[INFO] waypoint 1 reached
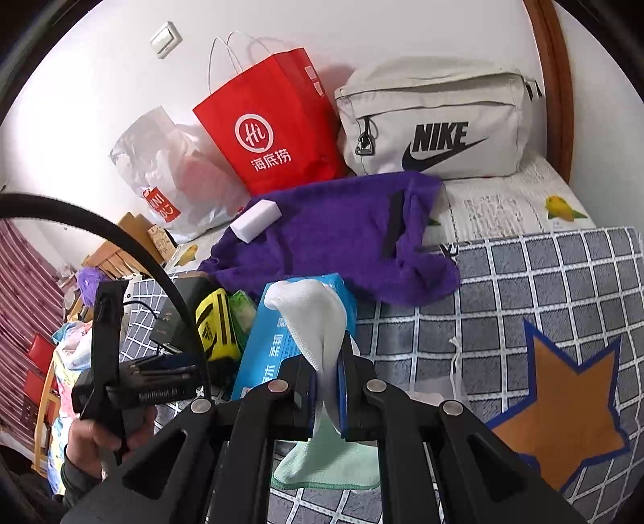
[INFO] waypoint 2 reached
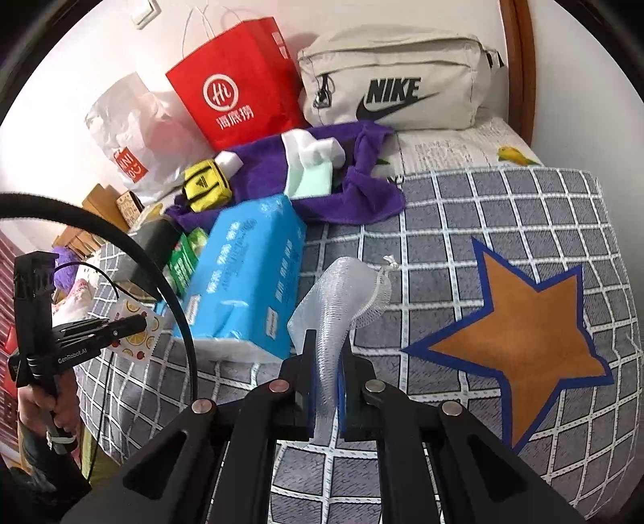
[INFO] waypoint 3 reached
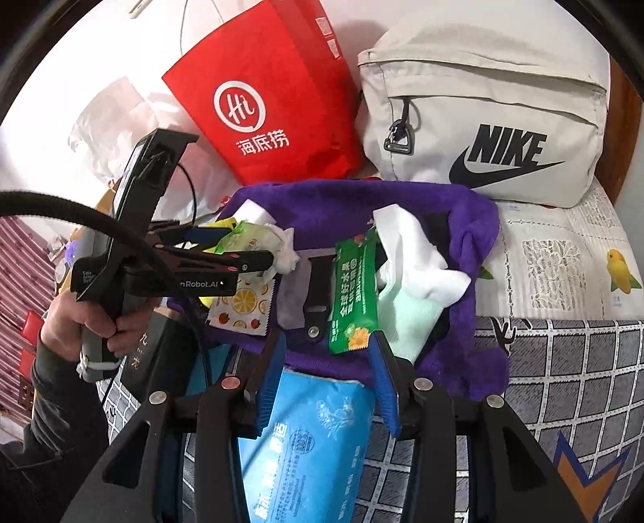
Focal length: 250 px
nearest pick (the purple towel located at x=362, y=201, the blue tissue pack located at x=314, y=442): the blue tissue pack
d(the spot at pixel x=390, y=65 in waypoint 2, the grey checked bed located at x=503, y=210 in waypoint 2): 28.1 centimeters
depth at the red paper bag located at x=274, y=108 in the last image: 24.9 centimeters
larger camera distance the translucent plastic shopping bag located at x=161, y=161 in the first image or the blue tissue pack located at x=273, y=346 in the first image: the translucent plastic shopping bag
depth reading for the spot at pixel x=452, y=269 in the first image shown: 23.2 centimeters
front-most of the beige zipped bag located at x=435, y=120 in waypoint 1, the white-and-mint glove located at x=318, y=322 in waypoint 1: the white-and-mint glove
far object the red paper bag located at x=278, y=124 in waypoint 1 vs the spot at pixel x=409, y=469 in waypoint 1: the red paper bag located at x=278, y=124 in waypoint 1
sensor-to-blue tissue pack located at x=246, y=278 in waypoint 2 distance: 17.9 centimeters
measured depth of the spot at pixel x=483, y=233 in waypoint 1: 26.0 centimeters
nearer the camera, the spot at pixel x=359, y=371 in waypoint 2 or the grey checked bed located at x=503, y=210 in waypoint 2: the spot at pixel x=359, y=371 in waypoint 2
